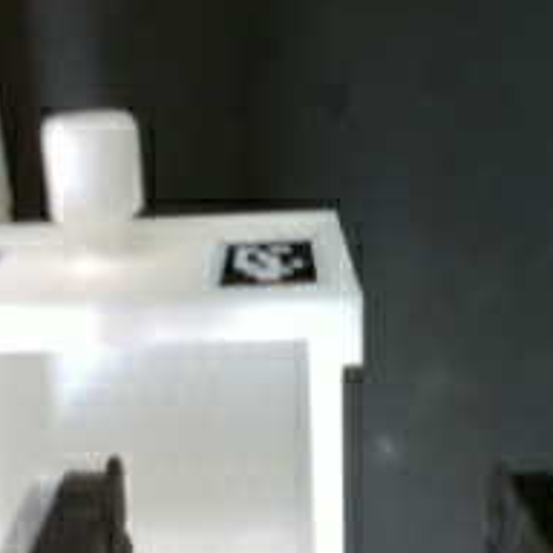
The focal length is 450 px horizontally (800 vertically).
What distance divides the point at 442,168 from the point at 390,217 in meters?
0.022

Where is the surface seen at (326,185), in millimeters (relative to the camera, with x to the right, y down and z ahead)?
(20, -20, 177)

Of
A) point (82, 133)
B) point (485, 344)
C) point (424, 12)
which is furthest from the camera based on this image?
point (485, 344)

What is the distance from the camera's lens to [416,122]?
0.567ft

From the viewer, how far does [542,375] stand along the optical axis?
19.0 cm

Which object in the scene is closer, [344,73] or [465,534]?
[344,73]

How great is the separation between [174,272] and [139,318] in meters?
0.013

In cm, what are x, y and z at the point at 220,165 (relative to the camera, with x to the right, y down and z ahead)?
(-2.2, -2.4, 17.7)

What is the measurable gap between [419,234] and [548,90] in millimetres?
55

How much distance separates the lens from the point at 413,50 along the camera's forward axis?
168mm

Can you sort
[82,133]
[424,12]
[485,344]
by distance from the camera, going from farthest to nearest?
1. [485,344]
2. [424,12]
3. [82,133]

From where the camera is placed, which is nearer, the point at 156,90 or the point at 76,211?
the point at 76,211

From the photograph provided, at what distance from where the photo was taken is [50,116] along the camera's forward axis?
0.174 meters

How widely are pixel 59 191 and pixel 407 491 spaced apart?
0.521ft

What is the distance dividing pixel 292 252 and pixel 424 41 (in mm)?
93

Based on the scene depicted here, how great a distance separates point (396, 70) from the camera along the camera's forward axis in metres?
0.170

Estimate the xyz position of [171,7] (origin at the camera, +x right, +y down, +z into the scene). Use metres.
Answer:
(-0.039, -0.056, 0.167)

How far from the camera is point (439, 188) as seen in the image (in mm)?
177

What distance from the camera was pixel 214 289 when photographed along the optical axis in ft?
0.301

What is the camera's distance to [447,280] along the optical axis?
183mm

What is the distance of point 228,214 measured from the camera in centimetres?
18.0

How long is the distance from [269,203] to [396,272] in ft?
0.175
